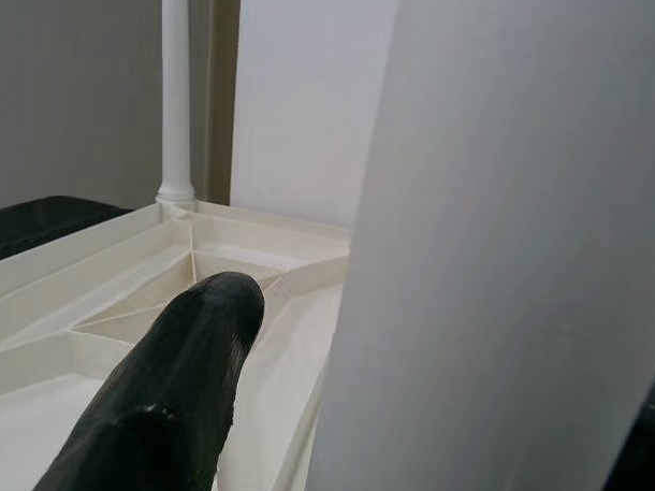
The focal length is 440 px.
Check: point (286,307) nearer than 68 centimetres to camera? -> yes
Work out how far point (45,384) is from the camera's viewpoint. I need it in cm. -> 28.1 centimetres
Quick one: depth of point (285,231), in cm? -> 54.1 centimetres
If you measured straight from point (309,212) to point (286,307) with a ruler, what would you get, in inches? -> 5.9 inches
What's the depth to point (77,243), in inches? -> 16.8 inches
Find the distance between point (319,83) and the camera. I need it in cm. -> 50.4 centimetres
